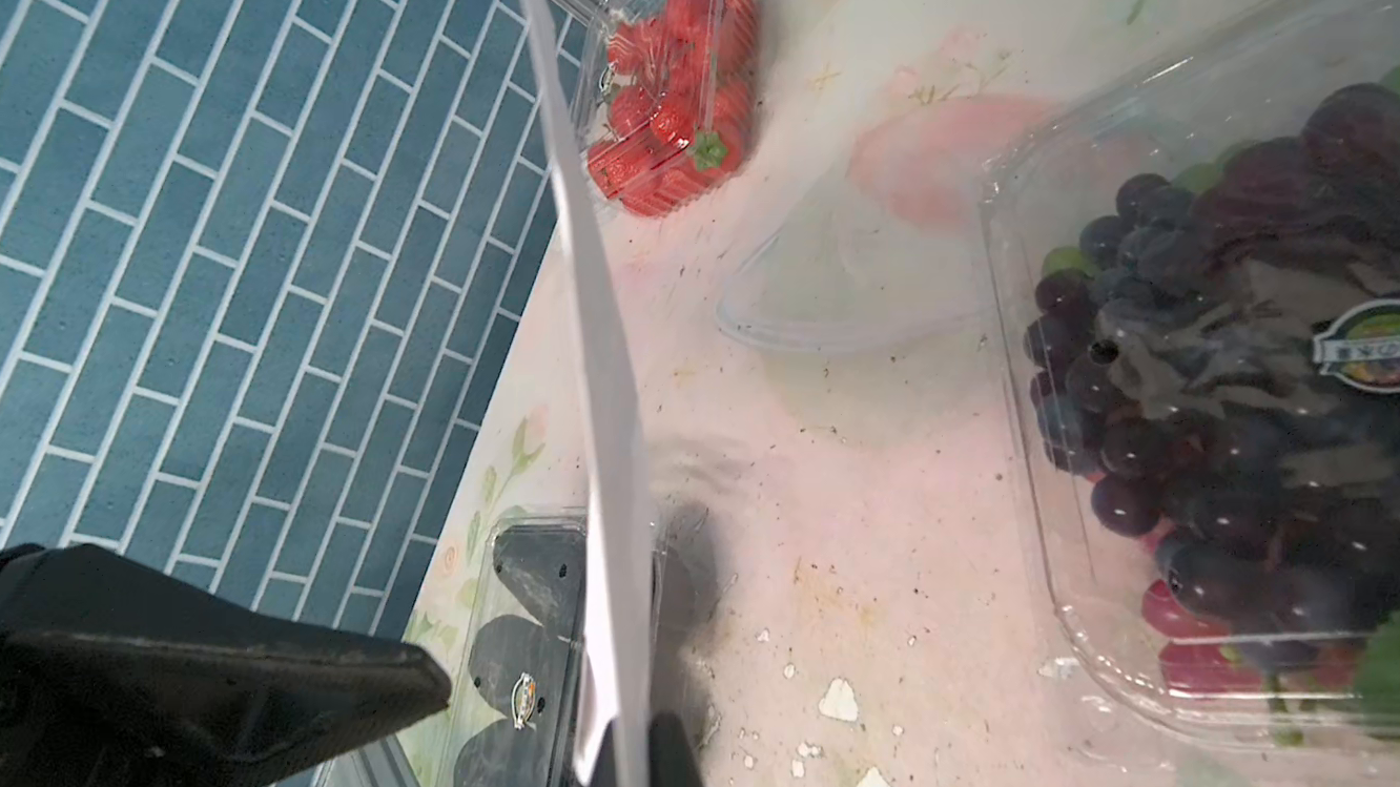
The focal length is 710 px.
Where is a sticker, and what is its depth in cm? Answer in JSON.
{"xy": [1387, 350], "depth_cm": 17.3}
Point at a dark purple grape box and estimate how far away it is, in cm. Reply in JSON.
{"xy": [1314, 395], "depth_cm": 18.5}
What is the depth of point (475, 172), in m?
0.763
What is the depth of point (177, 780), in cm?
13.8
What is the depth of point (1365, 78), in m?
0.204
